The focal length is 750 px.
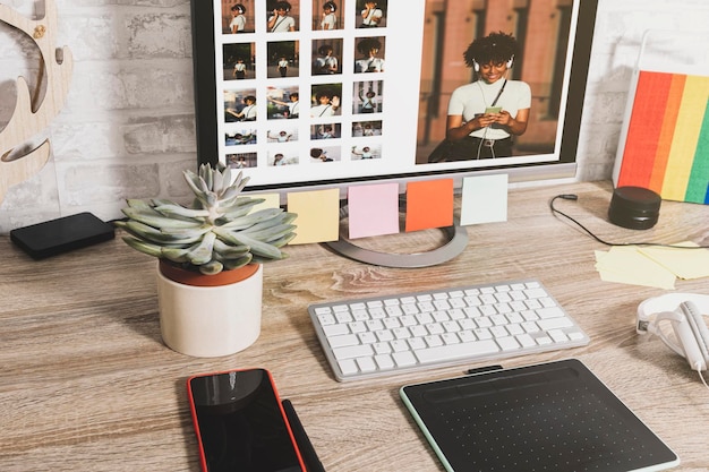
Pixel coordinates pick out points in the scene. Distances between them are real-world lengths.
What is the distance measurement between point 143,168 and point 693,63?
1.00 meters

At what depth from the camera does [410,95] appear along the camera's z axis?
97 centimetres

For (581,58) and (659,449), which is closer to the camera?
(659,449)

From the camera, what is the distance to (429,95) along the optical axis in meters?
0.98

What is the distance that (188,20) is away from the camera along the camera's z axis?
109cm

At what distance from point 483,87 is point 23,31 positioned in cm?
61

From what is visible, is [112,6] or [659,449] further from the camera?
[112,6]

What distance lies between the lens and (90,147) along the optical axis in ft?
3.65

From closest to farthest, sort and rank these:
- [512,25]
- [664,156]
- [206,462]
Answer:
[206,462] < [512,25] < [664,156]

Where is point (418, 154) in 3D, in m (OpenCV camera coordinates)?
(0.09, -0.11, 1.02)

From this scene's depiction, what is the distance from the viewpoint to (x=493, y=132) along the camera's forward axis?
104 cm

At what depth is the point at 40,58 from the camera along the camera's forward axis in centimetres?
104

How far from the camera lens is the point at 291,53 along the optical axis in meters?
0.91

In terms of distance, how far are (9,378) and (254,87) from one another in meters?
0.42

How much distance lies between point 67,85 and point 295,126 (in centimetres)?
32

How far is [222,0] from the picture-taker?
857 mm

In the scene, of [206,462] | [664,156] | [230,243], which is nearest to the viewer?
[206,462]

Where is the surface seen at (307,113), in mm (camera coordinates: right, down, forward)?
(-59, -153, 946)

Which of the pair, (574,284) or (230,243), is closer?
(230,243)

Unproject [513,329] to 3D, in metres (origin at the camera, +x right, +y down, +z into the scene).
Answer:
(0.19, 0.11, 0.88)

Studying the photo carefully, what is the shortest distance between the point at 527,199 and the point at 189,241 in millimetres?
689

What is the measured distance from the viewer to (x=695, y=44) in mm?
1374

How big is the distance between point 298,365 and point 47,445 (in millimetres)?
260
